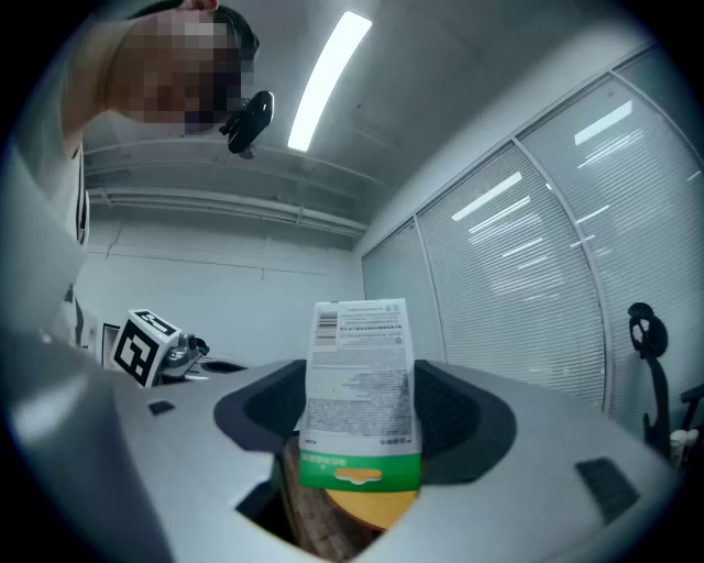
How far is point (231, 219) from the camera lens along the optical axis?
2020mm

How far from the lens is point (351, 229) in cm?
251.7

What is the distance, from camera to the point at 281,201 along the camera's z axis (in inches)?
85.71

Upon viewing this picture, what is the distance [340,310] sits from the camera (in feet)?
0.38

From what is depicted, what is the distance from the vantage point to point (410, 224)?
175.2 cm

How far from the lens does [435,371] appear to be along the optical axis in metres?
0.08

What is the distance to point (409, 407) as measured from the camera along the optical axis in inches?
3.23

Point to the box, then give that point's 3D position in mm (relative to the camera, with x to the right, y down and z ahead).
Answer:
[360, 385], at (3, 66, 93)

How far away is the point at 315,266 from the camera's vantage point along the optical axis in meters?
2.49

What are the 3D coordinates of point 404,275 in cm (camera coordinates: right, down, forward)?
(52.7, -4.1, 177.0)

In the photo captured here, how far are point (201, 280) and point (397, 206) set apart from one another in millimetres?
2611

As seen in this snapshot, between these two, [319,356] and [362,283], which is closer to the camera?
[319,356]

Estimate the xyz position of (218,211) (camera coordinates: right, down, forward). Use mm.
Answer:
(-1710, -841, 1634)

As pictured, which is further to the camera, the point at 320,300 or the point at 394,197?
the point at 320,300

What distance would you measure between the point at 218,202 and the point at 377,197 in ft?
7.08

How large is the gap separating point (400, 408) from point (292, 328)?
2.20 m

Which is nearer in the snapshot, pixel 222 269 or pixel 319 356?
pixel 319 356

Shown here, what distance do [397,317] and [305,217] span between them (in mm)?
2323
